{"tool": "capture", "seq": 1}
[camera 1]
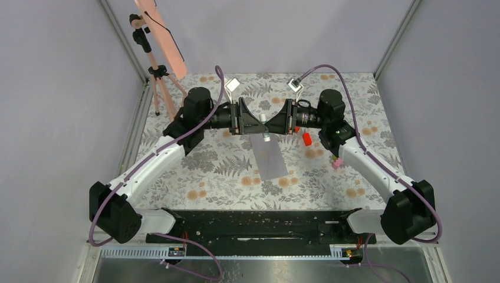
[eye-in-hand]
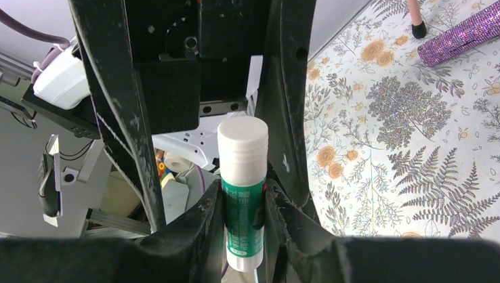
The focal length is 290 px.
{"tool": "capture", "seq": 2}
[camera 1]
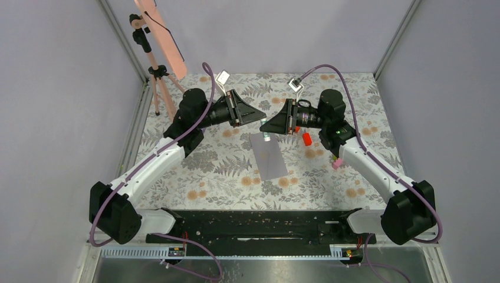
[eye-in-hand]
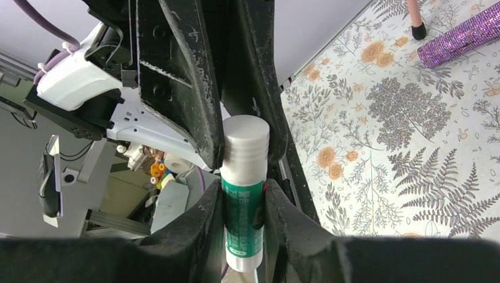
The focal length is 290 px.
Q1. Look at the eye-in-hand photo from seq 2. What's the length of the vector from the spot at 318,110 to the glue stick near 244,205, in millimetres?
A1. 520 mm

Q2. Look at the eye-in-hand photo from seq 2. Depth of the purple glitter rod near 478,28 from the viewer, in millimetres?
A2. 388 mm

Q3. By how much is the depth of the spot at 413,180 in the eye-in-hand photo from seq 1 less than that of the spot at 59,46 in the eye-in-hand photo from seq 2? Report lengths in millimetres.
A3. 286 mm

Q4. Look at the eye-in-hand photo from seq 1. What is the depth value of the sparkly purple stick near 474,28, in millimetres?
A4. 387 mm

